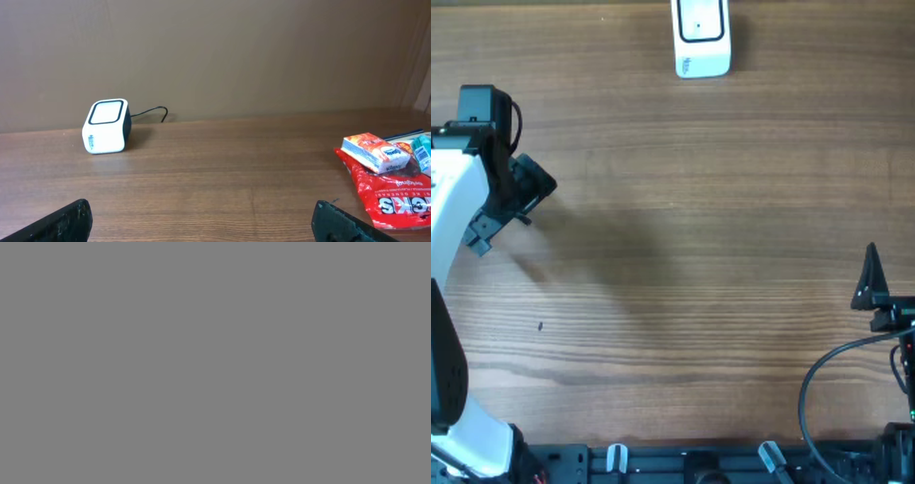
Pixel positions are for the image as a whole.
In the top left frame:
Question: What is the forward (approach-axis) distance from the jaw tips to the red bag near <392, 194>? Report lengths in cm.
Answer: The approach-axis offset between the TCP and the red bag near <392, 194> is 16.5 cm.

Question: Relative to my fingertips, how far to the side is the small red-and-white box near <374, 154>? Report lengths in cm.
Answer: Lining my fingers up with the small red-and-white box near <374, 154> takes a sideways move of 25.8 cm right.

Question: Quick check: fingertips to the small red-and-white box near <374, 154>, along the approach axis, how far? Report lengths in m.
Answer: In the gripper's forward direction, the gap from the tips to the small red-and-white box near <374, 154> measures 0.225 m.

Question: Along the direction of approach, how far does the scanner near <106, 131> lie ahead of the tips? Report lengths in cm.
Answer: The approach-axis offset between the TCP and the scanner near <106, 131> is 36.6 cm.

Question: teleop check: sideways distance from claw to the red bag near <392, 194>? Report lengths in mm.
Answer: The side-to-side move that centers the gripper on the red bag near <392, 194> is 249 mm right.

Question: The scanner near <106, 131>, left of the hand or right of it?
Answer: To grasp the scanner near <106, 131>, the jaws have to slide left.

